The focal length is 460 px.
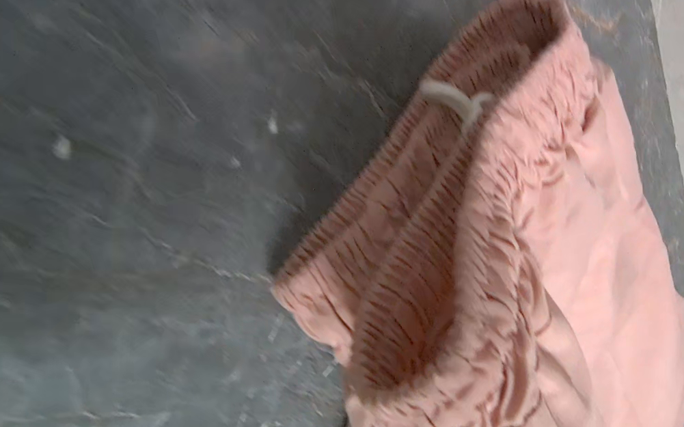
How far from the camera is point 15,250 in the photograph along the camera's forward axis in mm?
131

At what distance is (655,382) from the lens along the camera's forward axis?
0.266 meters

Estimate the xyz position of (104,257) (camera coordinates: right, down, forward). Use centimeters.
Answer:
(-5.9, 1.1, 14.0)

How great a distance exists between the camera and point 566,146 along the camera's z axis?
165 mm

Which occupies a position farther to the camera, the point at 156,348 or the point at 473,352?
the point at 156,348

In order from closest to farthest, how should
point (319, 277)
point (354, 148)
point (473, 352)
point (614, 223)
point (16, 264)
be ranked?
point (473, 352) → point (16, 264) → point (319, 277) → point (354, 148) → point (614, 223)

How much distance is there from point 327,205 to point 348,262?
0.028 meters

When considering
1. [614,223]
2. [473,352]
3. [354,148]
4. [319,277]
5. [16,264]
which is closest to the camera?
[473,352]

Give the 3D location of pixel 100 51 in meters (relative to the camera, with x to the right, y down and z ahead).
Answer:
(-0.057, -0.037, 0.135)

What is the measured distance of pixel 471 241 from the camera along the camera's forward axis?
0.404 ft

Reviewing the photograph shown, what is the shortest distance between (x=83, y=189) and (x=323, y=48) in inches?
3.18

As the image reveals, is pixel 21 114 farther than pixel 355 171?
No

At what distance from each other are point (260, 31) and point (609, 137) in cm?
14.6

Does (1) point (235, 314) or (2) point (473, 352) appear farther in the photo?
(1) point (235, 314)

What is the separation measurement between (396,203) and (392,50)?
62 mm

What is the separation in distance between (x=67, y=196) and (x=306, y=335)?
0.269 ft

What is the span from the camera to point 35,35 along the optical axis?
128 mm

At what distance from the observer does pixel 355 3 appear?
171mm

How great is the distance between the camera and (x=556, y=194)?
0.167 metres

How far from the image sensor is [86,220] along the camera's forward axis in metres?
0.137

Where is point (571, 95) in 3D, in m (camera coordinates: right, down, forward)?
(0.086, -0.042, 0.159)

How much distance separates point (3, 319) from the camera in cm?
13.1

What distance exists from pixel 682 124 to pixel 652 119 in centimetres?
8.7
